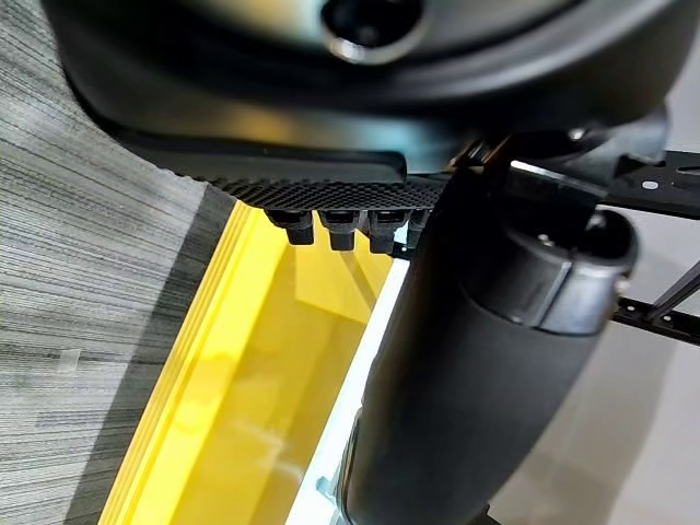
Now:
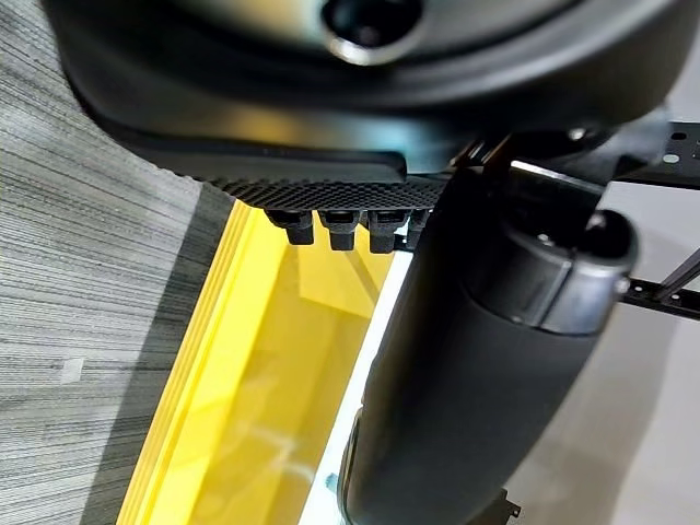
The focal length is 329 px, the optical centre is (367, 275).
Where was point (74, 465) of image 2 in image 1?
[66, 453]
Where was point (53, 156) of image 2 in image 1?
[61, 153]
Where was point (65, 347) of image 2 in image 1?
[63, 337]
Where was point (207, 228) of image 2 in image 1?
[209, 227]
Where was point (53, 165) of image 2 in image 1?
[61, 161]
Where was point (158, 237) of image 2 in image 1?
[160, 235]
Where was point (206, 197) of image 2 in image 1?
[209, 197]
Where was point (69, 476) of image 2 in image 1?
[60, 463]
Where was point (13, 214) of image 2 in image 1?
[20, 207]
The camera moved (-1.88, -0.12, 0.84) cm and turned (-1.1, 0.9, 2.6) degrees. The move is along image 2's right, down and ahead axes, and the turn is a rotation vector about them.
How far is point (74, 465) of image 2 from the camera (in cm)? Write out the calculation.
Match in image 1: (66, 453)
Lens distortion: small
With the camera's turn undone = (66, 453) rotated by (1.1, -0.9, -2.6) degrees = (68, 461)
Parallax in x = 68 − 74 = -6 px, too small to triangulate
Estimated depth ≈ 57.9 cm
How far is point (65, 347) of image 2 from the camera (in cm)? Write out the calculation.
Match in image 1: (63, 337)
Lens distortion: small
With the camera's turn undone = (63, 337) rotated by (1.1, -0.9, -2.6) degrees = (58, 345)
Parallax in x = 58 − 65 = -7 px, too small to triangulate
Estimated depth ≈ 51.8 cm
